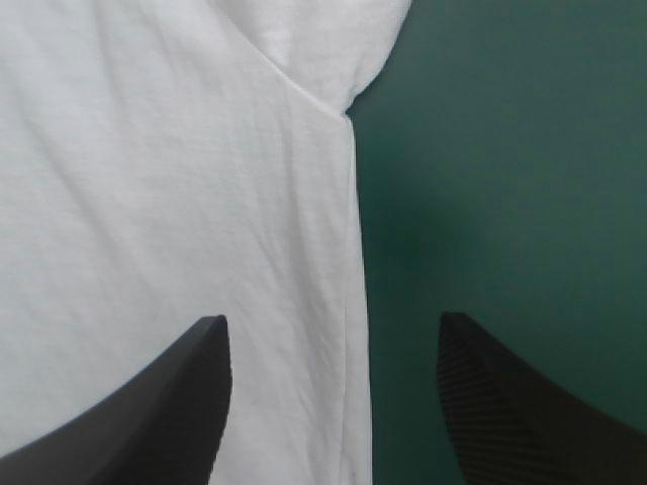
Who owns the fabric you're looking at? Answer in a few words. Can't tell from the photo.
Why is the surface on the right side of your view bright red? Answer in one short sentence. The surface on the right is dark green, not bright red.
Camera-to-T-shirt at [153, 202] range in metres? Leave out the unit. 0.20
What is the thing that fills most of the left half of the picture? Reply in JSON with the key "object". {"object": "white cloth"}
Please tell me the depth of pixel [385, 162] as seen from the camera. In metres, please. Leave out the unit. 0.20
